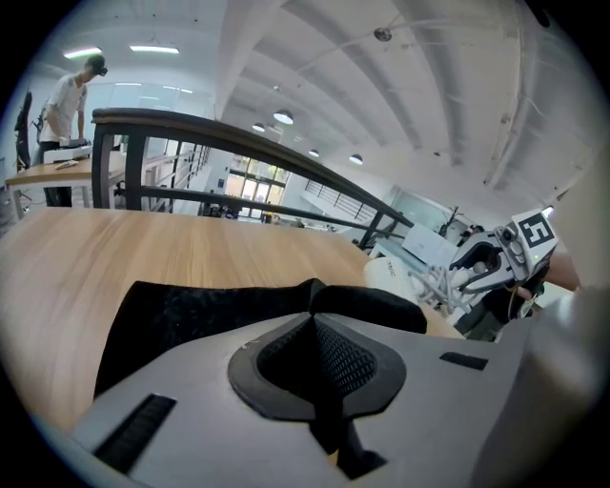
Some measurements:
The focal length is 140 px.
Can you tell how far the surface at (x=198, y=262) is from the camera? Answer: Approx. 22 centimetres.
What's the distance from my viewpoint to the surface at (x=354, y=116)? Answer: Approx. 378 centimetres.
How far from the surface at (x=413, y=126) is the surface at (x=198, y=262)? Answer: Approx. 534 centimetres.
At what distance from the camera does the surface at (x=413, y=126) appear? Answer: Approx. 291 centimetres.
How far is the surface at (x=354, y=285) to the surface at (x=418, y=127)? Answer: Approx. 511 centimetres.
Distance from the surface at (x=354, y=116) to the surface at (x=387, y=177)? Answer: Approx. 248 centimetres.
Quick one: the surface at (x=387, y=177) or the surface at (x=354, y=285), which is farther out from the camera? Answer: The surface at (x=387, y=177).
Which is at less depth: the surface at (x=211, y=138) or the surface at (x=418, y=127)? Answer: The surface at (x=211, y=138).
